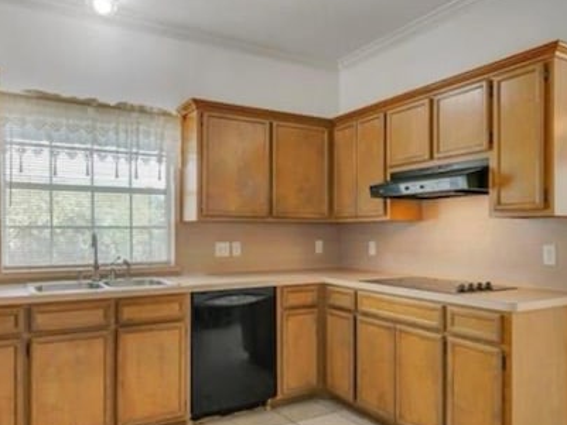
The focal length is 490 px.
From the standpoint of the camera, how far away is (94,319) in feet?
9.00

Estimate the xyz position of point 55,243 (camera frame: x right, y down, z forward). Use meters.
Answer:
(-1.53, 0.21, 3.29)

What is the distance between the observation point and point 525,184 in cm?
257

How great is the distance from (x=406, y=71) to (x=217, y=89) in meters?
1.47

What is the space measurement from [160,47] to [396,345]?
266cm

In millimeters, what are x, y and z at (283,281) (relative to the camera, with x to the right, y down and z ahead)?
(-2, 477, 3373)

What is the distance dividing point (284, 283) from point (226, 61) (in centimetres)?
184

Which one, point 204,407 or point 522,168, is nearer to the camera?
point 522,168

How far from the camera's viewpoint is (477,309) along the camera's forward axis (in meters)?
2.44

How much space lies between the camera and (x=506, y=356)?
2314 millimetres

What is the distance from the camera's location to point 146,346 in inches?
113

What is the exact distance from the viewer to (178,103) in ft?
12.2

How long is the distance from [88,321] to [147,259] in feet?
2.94

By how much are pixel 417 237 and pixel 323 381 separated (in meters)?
1.25

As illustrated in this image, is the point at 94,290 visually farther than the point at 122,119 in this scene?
No

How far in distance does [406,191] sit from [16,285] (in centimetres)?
251

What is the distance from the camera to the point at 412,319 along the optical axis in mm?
2810

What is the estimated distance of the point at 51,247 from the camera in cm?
327

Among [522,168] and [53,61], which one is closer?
[522,168]

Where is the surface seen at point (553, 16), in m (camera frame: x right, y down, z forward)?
(1.51, -1.10, 2.78)

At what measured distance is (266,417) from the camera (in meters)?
3.20
